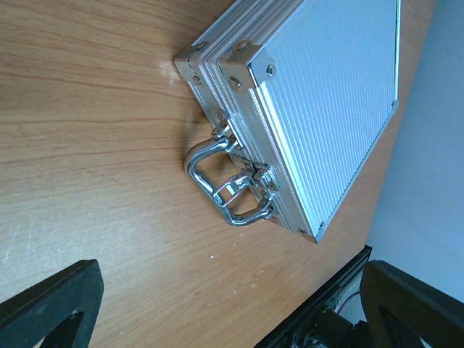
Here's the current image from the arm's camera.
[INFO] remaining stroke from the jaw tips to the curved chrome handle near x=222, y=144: 11.2 cm
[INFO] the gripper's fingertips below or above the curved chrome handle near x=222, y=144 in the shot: below
